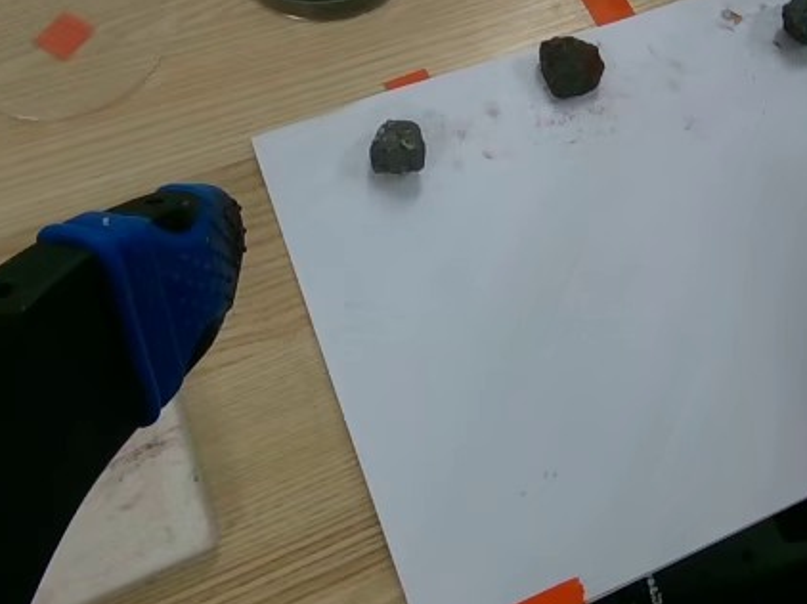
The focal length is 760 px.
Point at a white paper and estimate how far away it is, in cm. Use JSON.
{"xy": [622, 322], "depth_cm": 28.5}
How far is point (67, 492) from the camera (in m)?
0.080
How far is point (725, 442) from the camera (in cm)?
26.7
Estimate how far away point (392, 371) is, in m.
0.273
